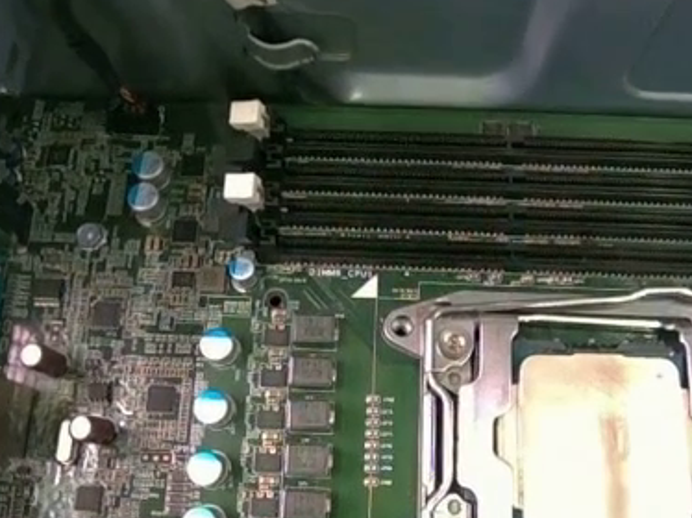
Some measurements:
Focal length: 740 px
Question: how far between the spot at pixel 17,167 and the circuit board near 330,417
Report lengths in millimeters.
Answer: 108 mm.

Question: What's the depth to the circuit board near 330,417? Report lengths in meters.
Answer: 0.173 m.

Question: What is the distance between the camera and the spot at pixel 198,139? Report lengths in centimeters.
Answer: 20.2 cm.

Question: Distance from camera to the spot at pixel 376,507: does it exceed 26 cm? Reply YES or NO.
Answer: NO.

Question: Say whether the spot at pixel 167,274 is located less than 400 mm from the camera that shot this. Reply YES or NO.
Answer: YES.

